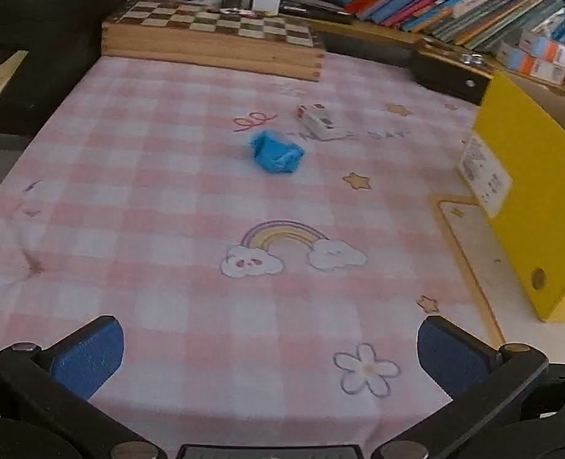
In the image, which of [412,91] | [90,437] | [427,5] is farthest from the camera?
[427,5]

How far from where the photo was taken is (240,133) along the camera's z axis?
1.409 feet

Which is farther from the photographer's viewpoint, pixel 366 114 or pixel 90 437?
pixel 366 114

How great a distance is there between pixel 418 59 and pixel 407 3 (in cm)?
16.9

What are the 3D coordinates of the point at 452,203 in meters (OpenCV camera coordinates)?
(0.158, -0.023, 0.407)

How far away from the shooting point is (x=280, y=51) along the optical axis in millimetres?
536

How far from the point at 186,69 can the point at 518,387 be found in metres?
0.527

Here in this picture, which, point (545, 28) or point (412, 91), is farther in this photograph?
point (545, 28)

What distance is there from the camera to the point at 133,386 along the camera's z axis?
217 millimetres

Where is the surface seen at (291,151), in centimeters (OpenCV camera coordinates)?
(0.7, -6.4, 37.8)

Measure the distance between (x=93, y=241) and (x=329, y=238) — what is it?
0.166 m

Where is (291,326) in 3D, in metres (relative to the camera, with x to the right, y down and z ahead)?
(0.006, 0.057, 0.268)

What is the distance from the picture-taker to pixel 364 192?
39.0cm

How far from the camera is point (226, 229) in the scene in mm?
322

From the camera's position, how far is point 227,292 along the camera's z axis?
279 millimetres

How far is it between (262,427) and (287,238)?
14.6 centimetres

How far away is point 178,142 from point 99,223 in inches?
5.01

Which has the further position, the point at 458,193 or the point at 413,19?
the point at 413,19

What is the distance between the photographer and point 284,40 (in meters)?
0.537

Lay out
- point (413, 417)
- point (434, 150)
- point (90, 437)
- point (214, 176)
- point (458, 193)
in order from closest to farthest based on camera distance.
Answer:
point (90, 437) < point (413, 417) < point (214, 176) < point (458, 193) < point (434, 150)

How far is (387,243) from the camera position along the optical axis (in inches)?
13.56

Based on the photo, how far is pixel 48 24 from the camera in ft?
1.599

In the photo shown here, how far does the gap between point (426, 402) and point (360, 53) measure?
0.609 meters
